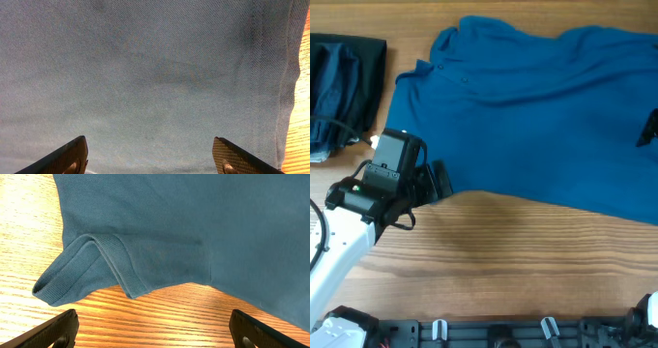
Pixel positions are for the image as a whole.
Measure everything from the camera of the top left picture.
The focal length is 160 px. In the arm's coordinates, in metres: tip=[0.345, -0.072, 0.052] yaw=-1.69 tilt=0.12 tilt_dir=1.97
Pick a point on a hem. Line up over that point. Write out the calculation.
Hem: at (289, 96)
Going straight down, the gripper lands at: (160, 91)
Gap right in the picture ≈ 0.113 m
Gap up in the picture ≈ 0.004 m
Picture right, in the arm's axes = (cos(yaw), sin(yaw)) = (cos(-1.69), sin(-1.69)) = (-0.119, -0.993)
Picture up, in the arm's axes = (-sin(yaw), cos(yaw)) = (0.993, -0.119)
Move = gap right × picture right + gap up × picture up = 0.113 × (-0.119, -0.993) + 0.004 × (0.993, -0.119) = (-0.009, -0.113) m
Goal = tip + move = (0.345, -0.072) + (-0.009, -0.113) = (0.336, -0.185) m
Distance to move = √((-0.009)² + (-0.113)²) = 0.113 m
Lined up before moving (within 0.02 m)? 0.113 ≥ 0.02, so no
